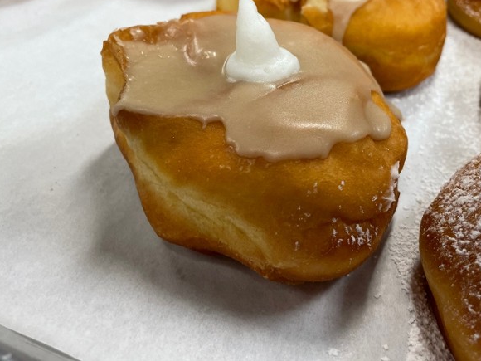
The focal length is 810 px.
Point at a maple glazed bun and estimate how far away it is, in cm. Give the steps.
Location: (254, 187)
Edge pixels: (104, 70), (378, 240)
Apparent size = √((378 - 104)² + (240 - 70)²) = 322 px
True size ≈ 9.3 cm
Distance from the camera = focal length × true size / apparent size = 810 × 9.3 / 322 = 23.4 cm
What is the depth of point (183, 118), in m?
0.234
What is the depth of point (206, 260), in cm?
25.0
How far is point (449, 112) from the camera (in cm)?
32.0
